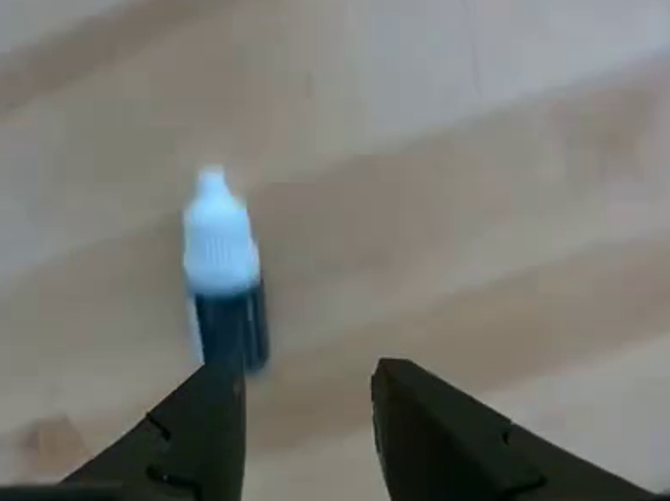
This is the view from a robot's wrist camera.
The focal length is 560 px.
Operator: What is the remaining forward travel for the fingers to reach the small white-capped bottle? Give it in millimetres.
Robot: 22 millimetres.
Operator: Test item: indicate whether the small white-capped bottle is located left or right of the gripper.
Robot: Left.
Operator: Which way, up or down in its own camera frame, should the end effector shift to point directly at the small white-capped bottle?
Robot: Up.
